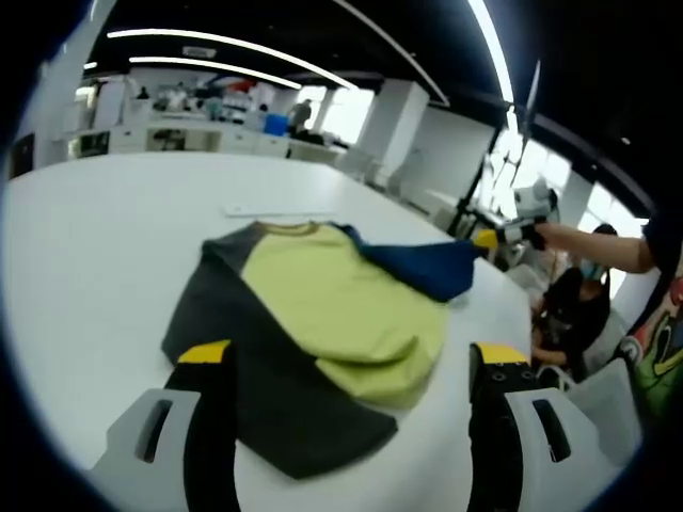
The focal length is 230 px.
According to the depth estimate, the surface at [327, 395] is 16 cm from the camera.
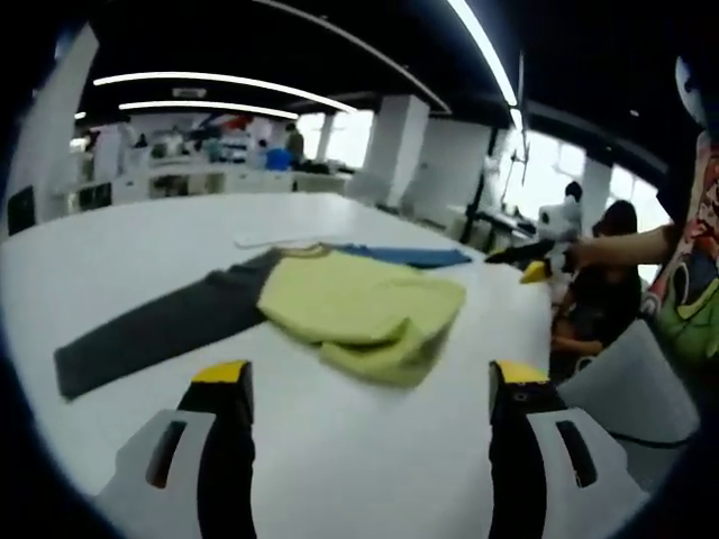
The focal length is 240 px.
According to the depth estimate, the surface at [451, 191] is 447 cm from the camera.
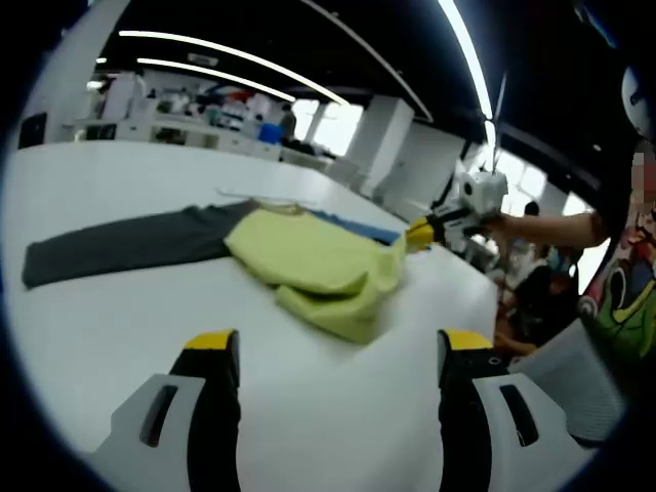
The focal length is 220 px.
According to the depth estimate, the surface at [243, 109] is 489 cm from the camera.
